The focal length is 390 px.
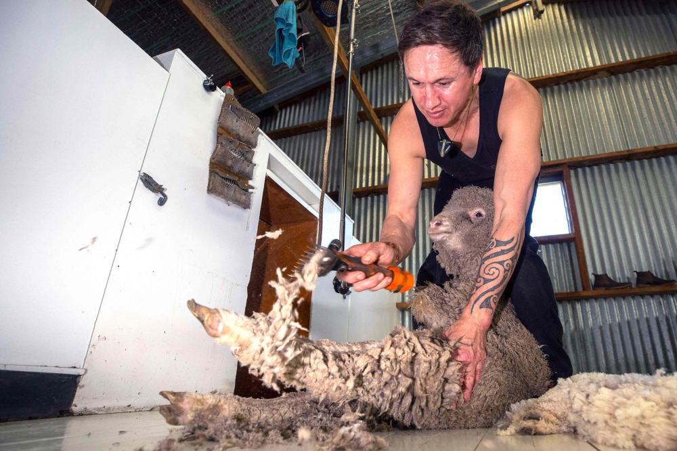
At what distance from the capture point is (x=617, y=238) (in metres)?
5.33

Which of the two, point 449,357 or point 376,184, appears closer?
point 449,357

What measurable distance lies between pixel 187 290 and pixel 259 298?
4.98ft

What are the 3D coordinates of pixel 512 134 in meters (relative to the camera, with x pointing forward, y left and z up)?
(1.51, -0.68, 0.35)

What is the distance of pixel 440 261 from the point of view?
1.54m

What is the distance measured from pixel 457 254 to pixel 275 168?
204cm

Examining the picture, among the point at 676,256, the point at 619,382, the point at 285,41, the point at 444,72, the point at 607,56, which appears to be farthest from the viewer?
the point at 607,56

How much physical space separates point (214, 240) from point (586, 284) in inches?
196

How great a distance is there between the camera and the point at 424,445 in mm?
759

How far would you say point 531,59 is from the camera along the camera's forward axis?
22.1ft

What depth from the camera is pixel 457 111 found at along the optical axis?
5.31 feet

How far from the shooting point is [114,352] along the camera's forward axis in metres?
1.65

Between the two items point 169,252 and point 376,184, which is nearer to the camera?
point 169,252

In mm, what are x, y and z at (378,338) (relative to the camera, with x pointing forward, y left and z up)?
(4910, -511, -1431)

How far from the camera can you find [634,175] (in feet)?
18.3

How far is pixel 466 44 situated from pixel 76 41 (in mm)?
1630

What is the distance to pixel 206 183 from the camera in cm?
233

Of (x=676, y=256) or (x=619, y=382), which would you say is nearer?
(x=619, y=382)

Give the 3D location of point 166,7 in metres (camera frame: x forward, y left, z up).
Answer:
(4.55, 2.02, 2.56)

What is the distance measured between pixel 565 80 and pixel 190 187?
655 centimetres

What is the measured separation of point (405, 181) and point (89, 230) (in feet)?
4.67

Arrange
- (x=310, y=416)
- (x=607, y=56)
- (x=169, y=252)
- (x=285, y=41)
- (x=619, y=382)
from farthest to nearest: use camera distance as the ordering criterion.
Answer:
(x=607, y=56), (x=285, y=41), (x=169, y=252), (x=619, y=382), (x=310, y=416)

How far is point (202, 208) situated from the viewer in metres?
2.28
